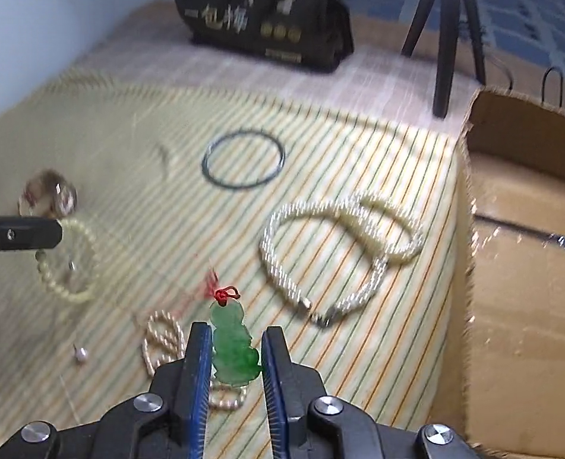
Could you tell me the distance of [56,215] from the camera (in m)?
0.278

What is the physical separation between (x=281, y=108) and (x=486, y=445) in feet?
1.073

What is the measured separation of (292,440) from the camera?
0.070 meters

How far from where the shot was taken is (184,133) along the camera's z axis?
0.336 metres

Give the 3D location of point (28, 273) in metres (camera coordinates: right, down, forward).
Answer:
(-0.213, 0.037, 0.254)

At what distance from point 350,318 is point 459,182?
12.7 cm

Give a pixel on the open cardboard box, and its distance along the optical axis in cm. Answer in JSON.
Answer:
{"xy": [543, 276], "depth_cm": 21.7}

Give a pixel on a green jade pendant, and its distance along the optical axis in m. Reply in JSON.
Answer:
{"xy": [236, 345], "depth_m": 0.118}

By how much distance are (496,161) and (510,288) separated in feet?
0.400

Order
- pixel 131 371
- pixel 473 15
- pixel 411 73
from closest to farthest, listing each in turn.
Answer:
1. pixel 131 371
2. pixel 473 15
3. pixel 411 73

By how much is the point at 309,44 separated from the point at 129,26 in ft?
1.245

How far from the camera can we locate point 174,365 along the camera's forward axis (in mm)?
93

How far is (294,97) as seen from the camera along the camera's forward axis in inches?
14.16

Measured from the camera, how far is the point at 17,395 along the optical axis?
0.193 meters

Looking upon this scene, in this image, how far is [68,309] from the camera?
23.5 centimetres

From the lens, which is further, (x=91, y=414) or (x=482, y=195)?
(x=482, y=195)

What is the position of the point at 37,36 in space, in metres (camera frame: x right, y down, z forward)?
(-0.368, -0.310, 0.417)

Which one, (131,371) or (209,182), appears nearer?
(131,371)

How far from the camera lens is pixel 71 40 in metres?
0.478
